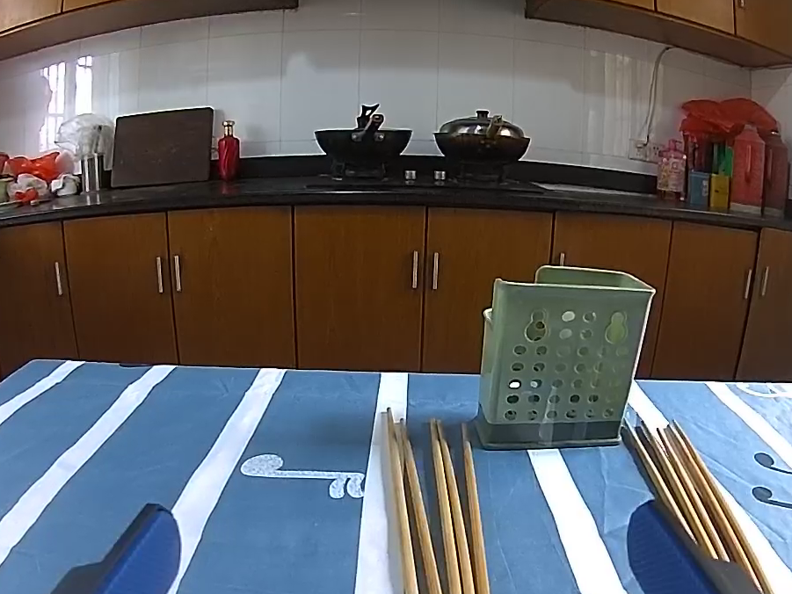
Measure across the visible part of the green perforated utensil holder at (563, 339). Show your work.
True size ≈ 15.1 cm
Edge pixels: (559, 446), (571, 267)
Size in the image = √((571 - 559)² + (446 - 267)²) = 179 px
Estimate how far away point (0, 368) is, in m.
1.512
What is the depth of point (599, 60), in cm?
180.4
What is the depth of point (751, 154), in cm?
158.6
